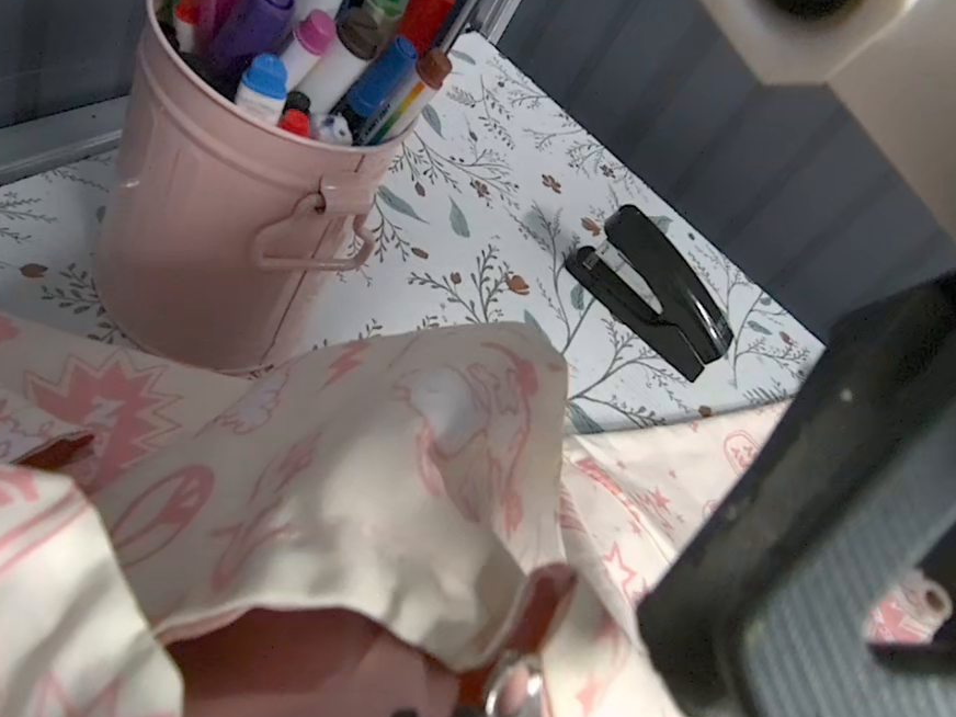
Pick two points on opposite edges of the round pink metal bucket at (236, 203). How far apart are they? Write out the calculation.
Actual span ≈ 8.7 cm
Edges: (120, 148), (373, 196)
Apparent span = sqrt((373 - 120)^2 + (196 - 148)^2) = 258 px
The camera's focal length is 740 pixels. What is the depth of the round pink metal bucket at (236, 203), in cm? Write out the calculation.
Depth = focal length * actual span / apparent span = 740 * 8.7 / 258 = 25.0 cm
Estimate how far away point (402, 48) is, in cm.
22.1
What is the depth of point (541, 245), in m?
0.46
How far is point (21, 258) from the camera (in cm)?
28.5
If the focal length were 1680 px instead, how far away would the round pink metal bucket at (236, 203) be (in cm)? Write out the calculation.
Depth = focal length * actual span / apparent span = 1680 * 8.7 / 258 = 56.7 cm
